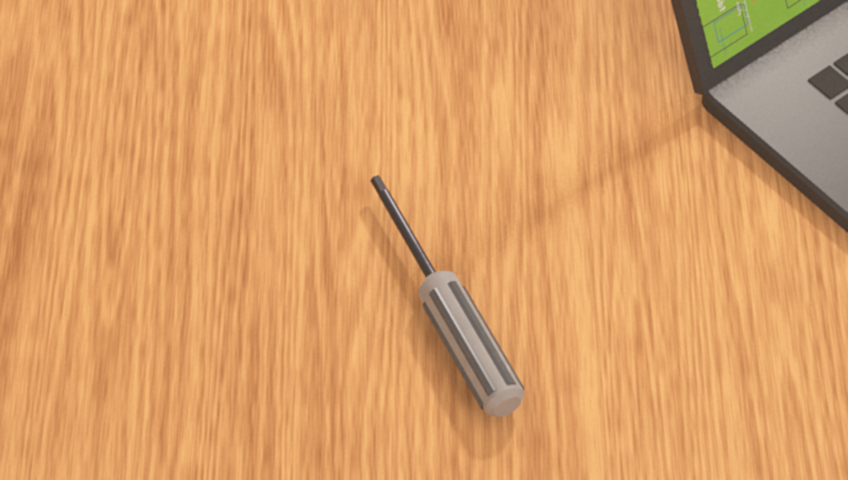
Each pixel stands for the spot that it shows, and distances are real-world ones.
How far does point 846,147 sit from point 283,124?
280 millimetres

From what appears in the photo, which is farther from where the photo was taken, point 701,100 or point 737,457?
point 701,100

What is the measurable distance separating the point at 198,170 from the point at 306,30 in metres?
0.108

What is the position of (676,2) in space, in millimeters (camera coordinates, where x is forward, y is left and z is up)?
(1163, -125, 118)

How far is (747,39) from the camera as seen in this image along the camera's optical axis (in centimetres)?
119.2

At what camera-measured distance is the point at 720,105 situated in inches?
46.45

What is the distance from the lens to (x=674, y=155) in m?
1.173

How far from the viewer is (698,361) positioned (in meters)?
1.097

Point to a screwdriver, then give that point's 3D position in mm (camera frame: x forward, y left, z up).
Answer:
(460,325), at (1076, -17, -39)

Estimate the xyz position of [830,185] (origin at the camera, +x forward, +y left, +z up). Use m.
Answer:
(1.152, -0.199, 0.027)

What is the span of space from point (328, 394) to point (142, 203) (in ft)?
0.463

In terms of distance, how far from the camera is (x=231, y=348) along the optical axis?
1.085m

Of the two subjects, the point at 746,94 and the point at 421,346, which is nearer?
the point at 421,346

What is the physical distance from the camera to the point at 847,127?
117.5 cm

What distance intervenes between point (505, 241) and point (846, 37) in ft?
0.730

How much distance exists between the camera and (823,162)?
116.0cm

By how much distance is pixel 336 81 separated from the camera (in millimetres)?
1189
